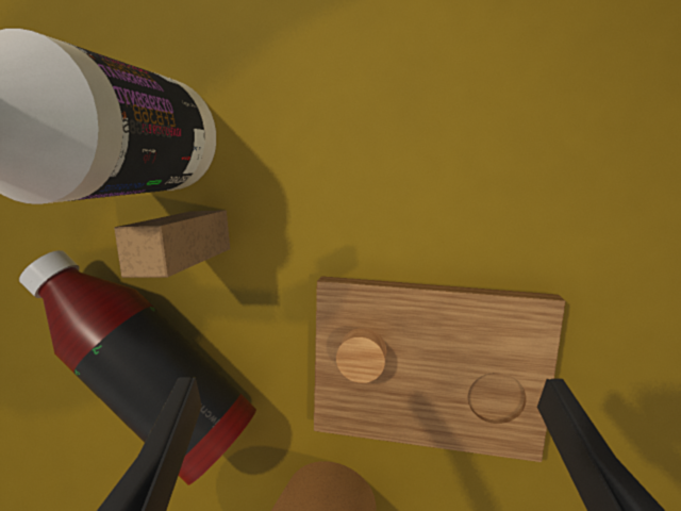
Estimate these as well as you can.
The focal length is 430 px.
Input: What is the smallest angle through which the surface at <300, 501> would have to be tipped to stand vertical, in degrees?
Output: 6°
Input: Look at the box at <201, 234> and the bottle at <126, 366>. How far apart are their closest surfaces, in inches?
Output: 1.5 in
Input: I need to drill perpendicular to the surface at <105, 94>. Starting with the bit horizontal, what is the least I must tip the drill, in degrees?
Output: 0°
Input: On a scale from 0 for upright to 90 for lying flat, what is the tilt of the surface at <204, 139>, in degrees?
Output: 1°
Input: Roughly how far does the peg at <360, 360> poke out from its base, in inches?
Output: 0.6 in
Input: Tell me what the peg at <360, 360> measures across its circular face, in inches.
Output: 1.1 in
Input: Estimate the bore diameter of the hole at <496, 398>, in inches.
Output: 1.3 in
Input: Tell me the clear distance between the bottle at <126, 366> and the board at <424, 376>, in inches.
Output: 1.5 in
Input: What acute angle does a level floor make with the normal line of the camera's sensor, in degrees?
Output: 74°
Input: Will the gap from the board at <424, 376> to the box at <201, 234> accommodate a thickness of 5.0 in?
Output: no
